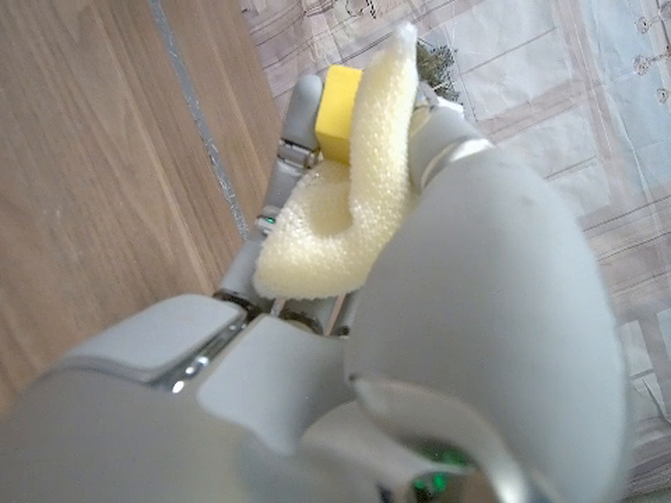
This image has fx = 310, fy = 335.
I'd like the distance from the camera to the spot at pixel [92, 303]. Tell me briefly.
That's 16.4 centimeters.
The spot at pixel [619, 310] and the spot at pixel [51, 66]: which of them is farther from the lens? Tell me briefly.
The spot at pixel [619, 310] is farther.
What's the depth of the spot at pixel [207, 83] in this frame? Tell me briefly.
Close to 35.5 centimeters.
Which one is farther, camera-wise: the spot at pixel [48, 326] or the spot at pixel [650, 482]? Tell me briefly.
It's the spot at pixel [650, 482].
